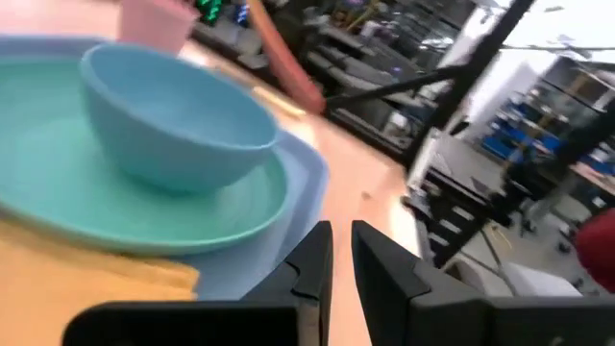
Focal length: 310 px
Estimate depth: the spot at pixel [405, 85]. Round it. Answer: 64 cm
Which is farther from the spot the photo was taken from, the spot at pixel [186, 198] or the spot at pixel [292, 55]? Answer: the spot at pixel [292, 55]
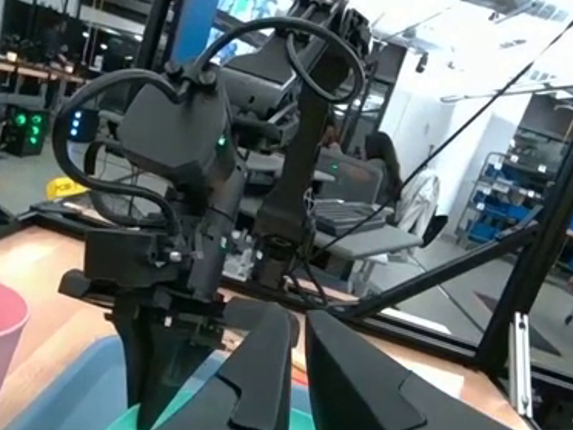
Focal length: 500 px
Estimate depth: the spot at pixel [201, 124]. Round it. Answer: 30 cm
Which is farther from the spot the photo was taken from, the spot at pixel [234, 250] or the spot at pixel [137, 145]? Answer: the spot at pixel [234, 250]
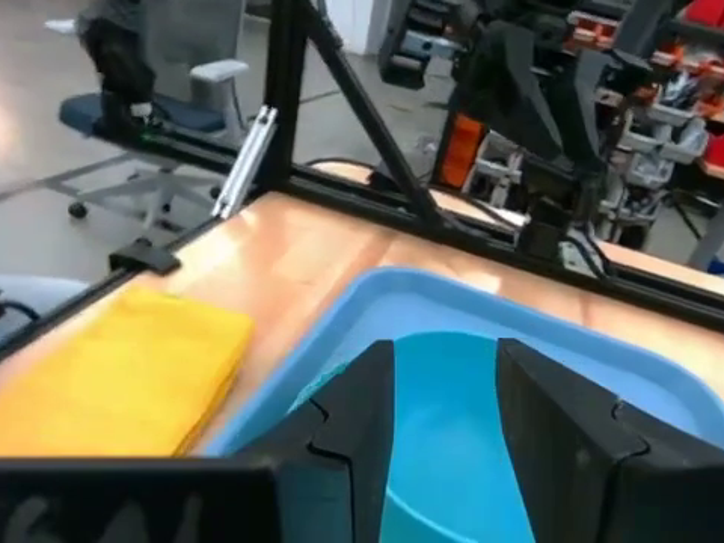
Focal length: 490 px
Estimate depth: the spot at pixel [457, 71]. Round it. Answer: 29 cm
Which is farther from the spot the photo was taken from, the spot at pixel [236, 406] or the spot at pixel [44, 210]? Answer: the spot at pixel [44, 210]
